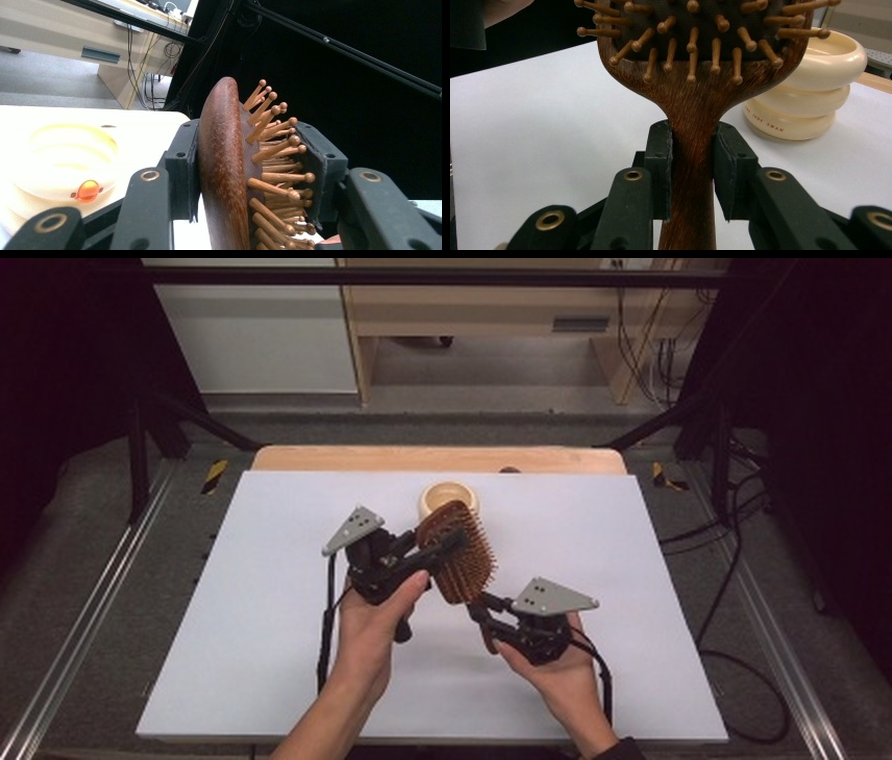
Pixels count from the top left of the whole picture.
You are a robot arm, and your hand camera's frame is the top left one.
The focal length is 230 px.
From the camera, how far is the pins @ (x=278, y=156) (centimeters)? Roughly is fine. Roughly 9 cm from the viewpoint.
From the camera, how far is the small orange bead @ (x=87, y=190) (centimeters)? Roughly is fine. Roughly 20 cm from the viewpoint.
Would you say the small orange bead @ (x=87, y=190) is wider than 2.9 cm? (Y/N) N
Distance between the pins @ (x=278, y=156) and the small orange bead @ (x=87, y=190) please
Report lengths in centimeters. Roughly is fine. About 18 cm, straight-line.
